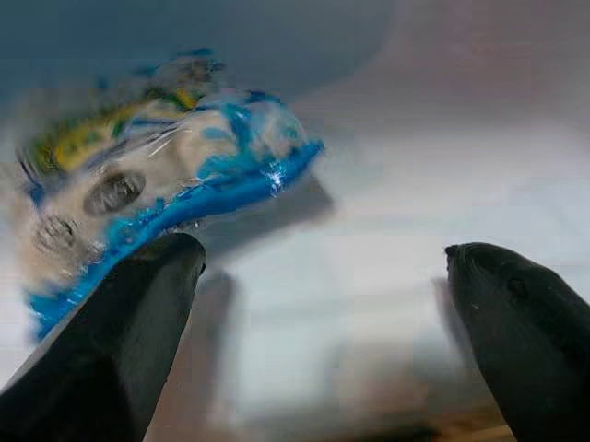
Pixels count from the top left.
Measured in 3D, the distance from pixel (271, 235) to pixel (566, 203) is 11.3 centimeters.
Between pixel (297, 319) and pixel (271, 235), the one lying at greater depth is pixel (271, 235).
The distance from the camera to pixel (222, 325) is 10.5 centimeters.
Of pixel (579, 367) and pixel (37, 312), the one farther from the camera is pixel (37, 312).
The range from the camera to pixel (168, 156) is 11.3 centimeters.
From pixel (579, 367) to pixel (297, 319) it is 6.4 centimeters.
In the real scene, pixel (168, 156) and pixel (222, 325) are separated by 5.3 centimeters, point to point.
